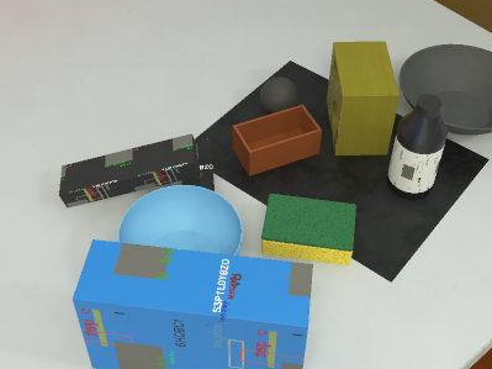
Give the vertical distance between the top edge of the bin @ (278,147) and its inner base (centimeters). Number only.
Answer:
4.2
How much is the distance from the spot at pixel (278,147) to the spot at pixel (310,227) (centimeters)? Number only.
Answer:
13.9
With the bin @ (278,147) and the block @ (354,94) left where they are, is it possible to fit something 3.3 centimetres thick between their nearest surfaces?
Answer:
nope
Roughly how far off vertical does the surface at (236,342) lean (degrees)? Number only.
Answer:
0
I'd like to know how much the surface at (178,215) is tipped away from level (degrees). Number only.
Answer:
54
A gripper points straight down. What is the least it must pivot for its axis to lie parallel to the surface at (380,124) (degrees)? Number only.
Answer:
0
